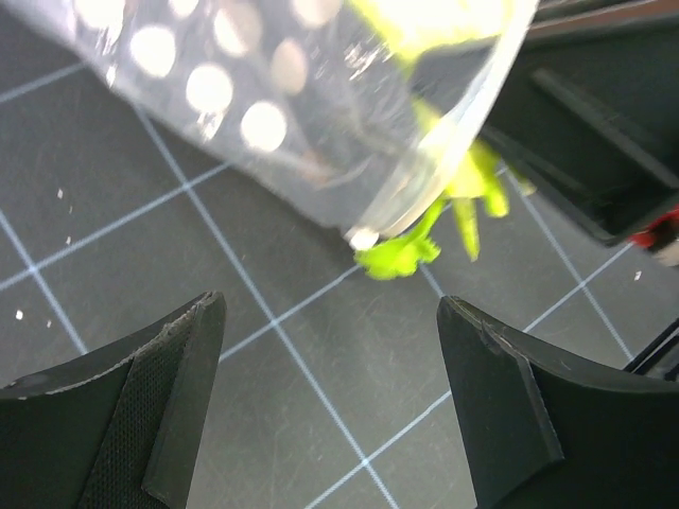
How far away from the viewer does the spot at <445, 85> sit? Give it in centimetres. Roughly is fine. 12
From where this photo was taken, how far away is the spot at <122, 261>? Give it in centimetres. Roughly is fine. 26
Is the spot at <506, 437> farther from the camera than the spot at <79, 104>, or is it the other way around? spot at <79, 104>
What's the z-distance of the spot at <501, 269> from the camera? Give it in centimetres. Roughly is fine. 31
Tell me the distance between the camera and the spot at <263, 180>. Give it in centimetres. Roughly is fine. 28
